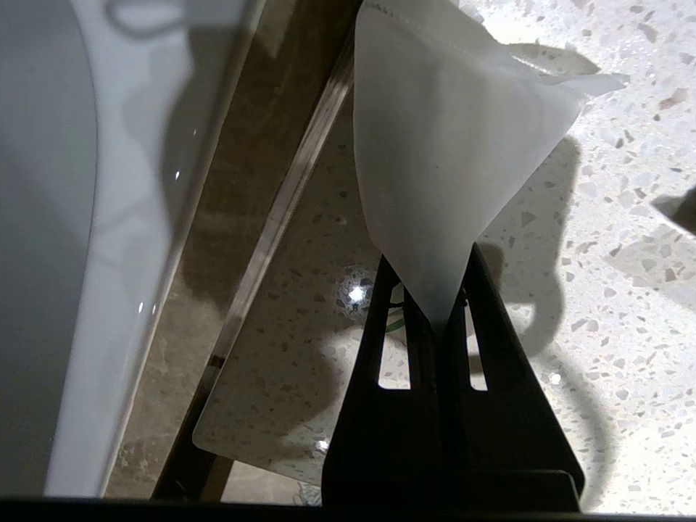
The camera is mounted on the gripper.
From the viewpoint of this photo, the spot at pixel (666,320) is 0.146 meters away.
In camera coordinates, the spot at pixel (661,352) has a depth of 0.152 meters.
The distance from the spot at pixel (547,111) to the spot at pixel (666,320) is 0.087 meters.
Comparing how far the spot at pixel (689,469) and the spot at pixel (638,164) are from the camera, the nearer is the spot at pixel (638,164).
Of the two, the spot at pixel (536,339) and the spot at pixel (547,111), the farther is the spot at pixel (536,339).
